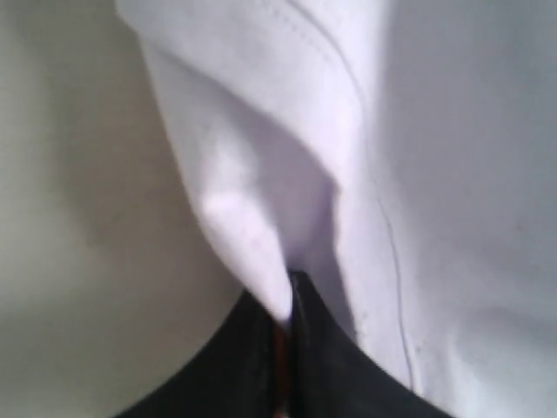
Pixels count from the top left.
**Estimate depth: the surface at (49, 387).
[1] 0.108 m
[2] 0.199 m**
1

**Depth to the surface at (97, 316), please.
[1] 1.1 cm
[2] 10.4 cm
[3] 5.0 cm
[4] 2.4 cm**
2

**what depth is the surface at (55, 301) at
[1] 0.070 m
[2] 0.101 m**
2

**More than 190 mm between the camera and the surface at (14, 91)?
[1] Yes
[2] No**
2

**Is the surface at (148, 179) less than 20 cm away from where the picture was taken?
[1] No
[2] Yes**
2

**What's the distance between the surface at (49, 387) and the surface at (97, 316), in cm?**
2.4 cm

